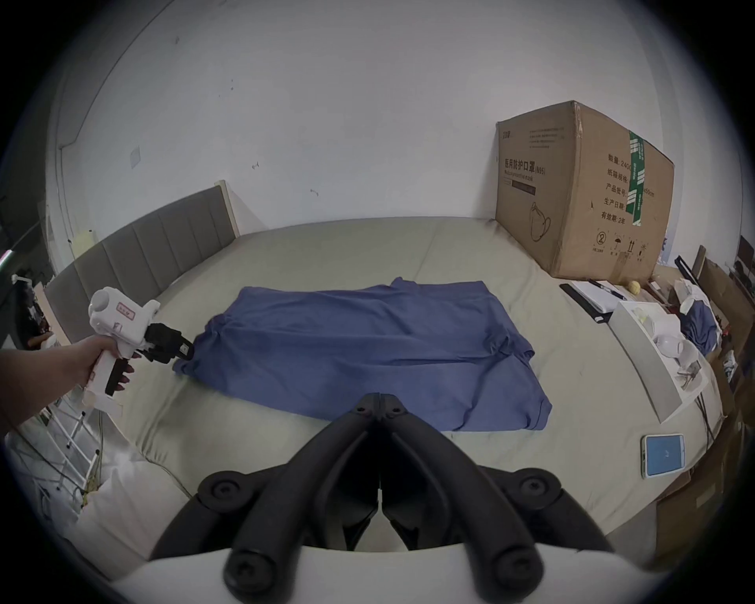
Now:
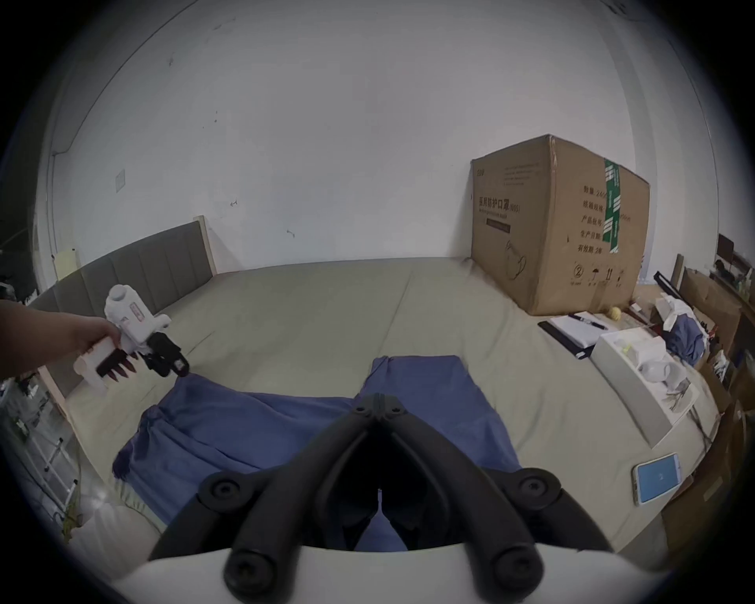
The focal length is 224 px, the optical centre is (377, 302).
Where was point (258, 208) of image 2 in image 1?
[280, 169]
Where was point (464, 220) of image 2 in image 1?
[489, 181]
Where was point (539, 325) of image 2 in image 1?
[561, 286]
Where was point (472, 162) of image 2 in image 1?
[497, 124]
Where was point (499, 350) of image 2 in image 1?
[521, 306]
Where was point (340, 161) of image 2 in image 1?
[363, 121]
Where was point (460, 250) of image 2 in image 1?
[485, 211]
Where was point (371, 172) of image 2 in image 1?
[394, 130]
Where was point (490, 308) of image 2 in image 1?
[513, 266]
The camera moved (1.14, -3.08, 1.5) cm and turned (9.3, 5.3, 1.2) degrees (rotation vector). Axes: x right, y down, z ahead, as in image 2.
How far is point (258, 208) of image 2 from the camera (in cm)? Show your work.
Same point in image 1: (280, 169)
Lens distortion: too large to triangulate
Depth by eye: about 102.0 cm
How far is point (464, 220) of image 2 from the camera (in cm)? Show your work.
Same point in image 1: (489, 181)
Lens distortion: too large to triangulate
Depth by eye: about 100.8 cm
